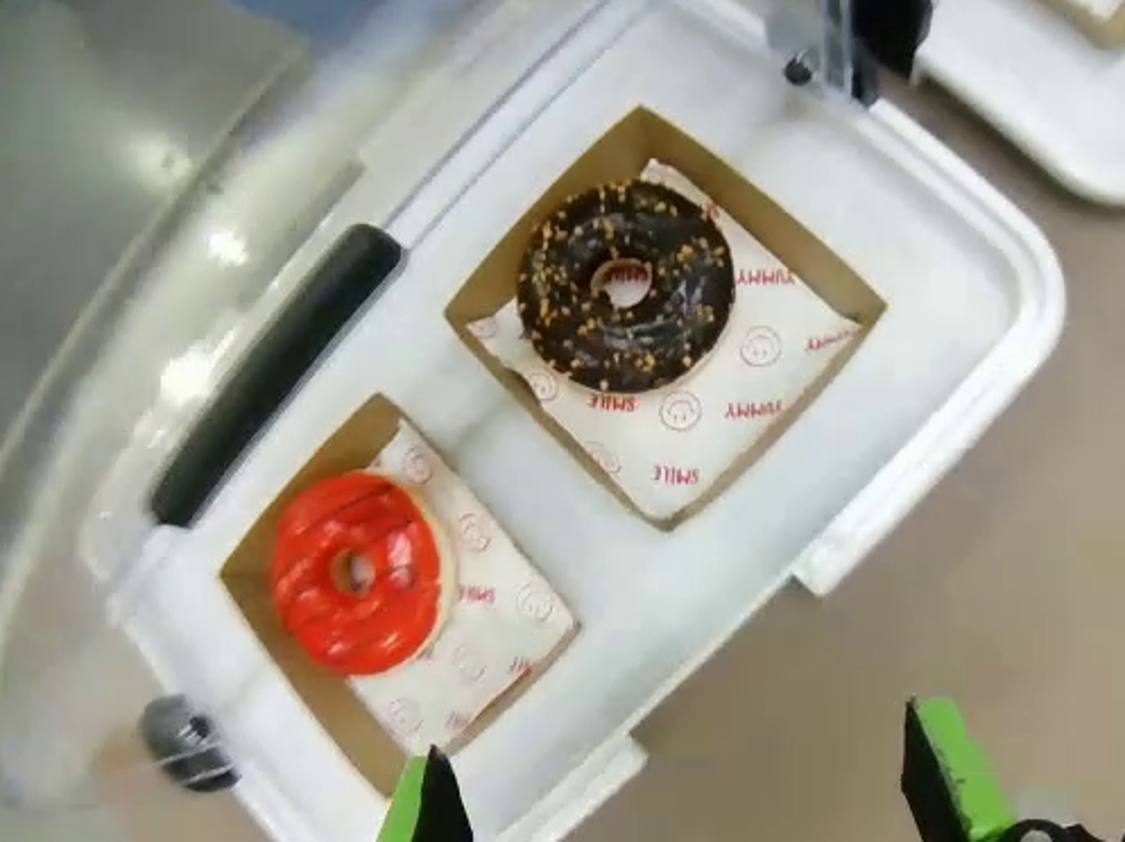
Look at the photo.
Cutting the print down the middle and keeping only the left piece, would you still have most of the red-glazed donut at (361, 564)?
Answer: Yes
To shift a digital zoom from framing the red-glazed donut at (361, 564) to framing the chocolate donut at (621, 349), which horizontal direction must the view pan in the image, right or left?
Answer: Right
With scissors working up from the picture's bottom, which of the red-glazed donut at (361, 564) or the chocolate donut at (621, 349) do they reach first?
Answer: The red-glazed donut
